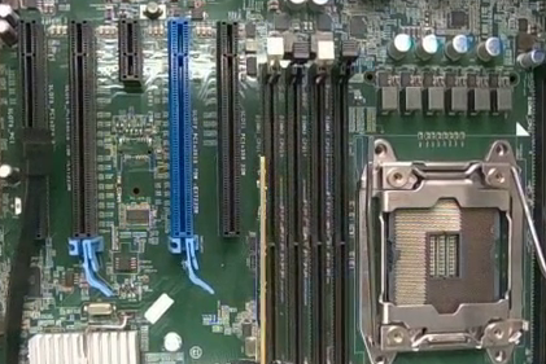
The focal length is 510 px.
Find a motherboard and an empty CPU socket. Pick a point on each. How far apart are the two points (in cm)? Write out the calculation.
Motherboard: pixel (139, 137), depth ~ 21.9 cm
Empty CPU socket: pixel (442, 249), depth ~ 22.7 cm
Gap in the image plane ~ 14.2 cm
Depth gap = 22.7 - 21.9 = 0.8 cm
Straight-line distance = sqrt(gap in the image plane**2 + depth gap**2) = sqrt(14.2**2 + 0.8**2) = 14.2 cm
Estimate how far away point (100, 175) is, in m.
0.218
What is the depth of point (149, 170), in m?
0.219
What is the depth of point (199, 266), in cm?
22.2
